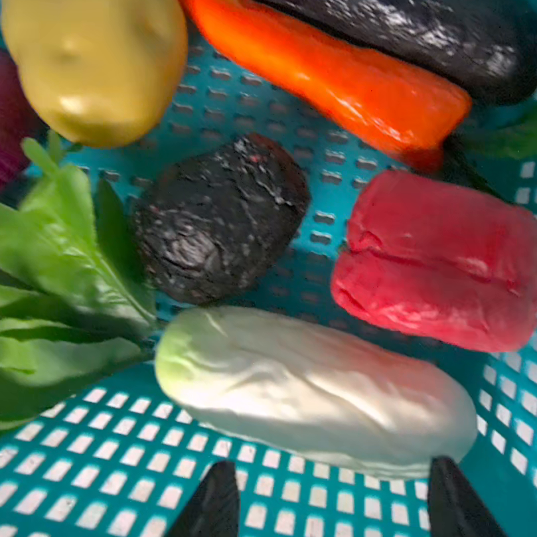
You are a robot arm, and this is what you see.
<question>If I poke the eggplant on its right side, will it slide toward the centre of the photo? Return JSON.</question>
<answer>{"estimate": "yes"}</answer>
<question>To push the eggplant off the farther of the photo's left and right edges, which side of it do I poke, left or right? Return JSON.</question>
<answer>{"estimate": "right"}</answer>
